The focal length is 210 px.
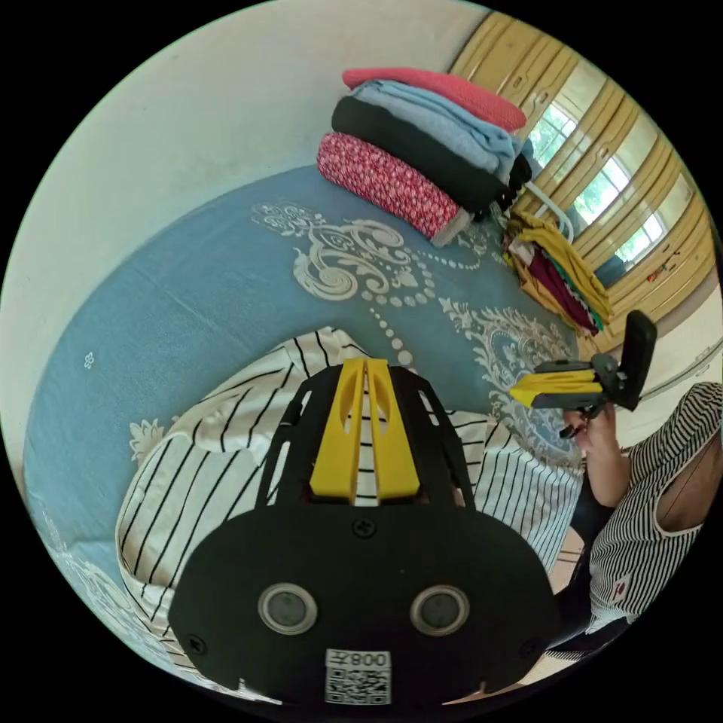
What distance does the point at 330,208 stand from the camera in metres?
0.410

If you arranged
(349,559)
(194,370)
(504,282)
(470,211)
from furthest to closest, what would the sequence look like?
(504,282) → (470,211) → (194,370) → (349,559)

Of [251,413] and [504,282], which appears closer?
[251,413]

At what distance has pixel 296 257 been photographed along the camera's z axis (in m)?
0.325

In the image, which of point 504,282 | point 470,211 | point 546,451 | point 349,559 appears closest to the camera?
point 349,559

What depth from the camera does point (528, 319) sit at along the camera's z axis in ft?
1.517

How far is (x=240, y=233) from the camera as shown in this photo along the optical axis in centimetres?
31.4

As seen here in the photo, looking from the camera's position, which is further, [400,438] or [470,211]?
[470,211]

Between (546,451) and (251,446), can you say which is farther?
(546,451)

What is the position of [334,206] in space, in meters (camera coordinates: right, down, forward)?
(-0.072, -0.384, 0.416)

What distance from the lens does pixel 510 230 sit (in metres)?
0.617

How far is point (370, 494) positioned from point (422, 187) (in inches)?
22.45

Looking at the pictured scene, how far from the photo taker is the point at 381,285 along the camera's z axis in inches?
13.77

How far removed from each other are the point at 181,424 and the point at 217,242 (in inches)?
12.80

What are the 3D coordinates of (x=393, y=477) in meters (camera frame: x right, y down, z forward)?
(0.010, 0.036, 0.065)

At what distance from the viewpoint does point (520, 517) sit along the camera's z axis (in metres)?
0.245

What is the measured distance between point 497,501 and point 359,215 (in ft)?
2.047

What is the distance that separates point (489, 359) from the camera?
0.356 metres

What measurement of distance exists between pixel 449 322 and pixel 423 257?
0.172 meters

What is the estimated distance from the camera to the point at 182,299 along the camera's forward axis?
0.238m

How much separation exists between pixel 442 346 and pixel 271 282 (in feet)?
0.956

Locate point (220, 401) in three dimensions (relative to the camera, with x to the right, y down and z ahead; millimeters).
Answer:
(-154, 36, 195)
